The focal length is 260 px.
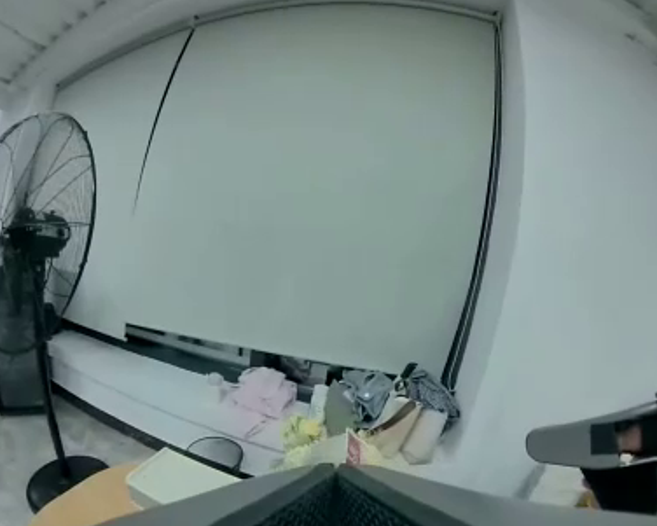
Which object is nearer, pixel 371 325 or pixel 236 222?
pixel 371 325

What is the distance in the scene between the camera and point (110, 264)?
134.9 centimetres

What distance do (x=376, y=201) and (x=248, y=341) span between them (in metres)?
0.844

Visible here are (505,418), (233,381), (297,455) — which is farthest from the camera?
(233,381)

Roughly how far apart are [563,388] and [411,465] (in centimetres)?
64.9

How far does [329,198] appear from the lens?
3.805 feet

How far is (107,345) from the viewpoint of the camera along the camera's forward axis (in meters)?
1.402

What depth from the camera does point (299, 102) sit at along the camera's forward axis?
4.022 feet

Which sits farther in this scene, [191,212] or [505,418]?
[191,212]

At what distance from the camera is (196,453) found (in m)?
0.856

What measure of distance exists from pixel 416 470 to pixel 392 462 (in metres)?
0.103

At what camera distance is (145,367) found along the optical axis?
1.236m

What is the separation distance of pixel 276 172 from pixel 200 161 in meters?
0.425

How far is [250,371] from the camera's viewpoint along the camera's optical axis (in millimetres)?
1118

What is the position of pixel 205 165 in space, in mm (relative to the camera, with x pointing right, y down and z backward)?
(-599, -505, -1275)

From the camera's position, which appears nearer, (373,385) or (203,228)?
(373,385)

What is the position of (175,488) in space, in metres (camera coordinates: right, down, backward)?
(-0.327, 0.436, -0.364)

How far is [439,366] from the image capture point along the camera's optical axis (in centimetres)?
103.1

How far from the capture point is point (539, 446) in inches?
4.93

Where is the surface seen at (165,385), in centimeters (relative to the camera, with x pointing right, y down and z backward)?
(-84.5, 57.4, -111.6)

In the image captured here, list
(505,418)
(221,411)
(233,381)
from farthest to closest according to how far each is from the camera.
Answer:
(233,381)
(221,411)
(505,418)

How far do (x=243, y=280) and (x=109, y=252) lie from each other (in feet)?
3.103

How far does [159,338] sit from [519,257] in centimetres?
183.1
